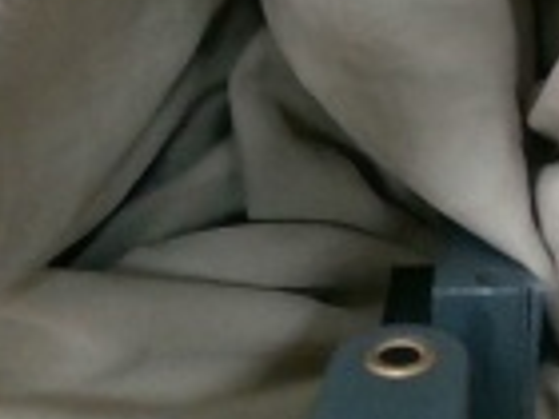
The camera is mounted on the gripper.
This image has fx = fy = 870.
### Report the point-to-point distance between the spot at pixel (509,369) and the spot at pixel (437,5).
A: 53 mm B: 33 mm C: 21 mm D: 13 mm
B

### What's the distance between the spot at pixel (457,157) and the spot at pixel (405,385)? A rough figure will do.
21 mm

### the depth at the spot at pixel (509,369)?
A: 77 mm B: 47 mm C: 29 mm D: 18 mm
A

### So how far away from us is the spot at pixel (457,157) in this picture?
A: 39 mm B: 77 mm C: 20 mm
B

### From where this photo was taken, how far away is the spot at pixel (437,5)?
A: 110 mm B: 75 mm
B

